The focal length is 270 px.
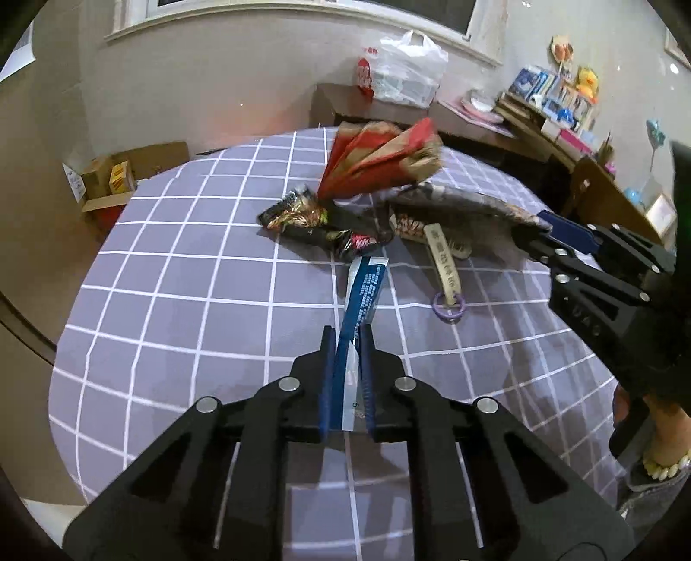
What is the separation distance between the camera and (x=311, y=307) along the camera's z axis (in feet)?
0.502

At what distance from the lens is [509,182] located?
13.59 inches

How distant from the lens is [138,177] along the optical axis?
0.834m

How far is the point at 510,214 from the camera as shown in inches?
5.76

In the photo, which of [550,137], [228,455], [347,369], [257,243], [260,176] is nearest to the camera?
[228,455]

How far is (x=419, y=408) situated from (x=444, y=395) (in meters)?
0.081

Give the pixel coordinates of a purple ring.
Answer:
(449, 318)

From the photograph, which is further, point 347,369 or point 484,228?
point 484,228

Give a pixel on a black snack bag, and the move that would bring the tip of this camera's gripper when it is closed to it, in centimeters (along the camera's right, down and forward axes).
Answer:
(311, 224), offset (-2.4, -6.4, 4.7)

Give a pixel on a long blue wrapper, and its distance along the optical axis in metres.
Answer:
(365, 288), 0.147 metres

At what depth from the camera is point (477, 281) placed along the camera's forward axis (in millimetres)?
193

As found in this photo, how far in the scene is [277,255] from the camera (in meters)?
0.172

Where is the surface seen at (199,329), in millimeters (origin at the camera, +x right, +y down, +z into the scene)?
(-82, 35, 128)

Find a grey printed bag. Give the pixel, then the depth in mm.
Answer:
(471, 211), 167 mm

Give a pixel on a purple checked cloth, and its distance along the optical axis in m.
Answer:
(181,276), 0.145 m

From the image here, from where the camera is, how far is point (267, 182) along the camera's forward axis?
8.77 inches

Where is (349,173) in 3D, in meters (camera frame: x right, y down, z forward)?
(0.001, -0.059, 0.161)

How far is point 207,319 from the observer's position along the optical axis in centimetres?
13.3

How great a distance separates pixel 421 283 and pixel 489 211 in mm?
69

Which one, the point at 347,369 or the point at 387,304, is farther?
the point at 387,304

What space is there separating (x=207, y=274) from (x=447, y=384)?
6.28 inches

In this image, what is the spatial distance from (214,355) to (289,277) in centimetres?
6.7
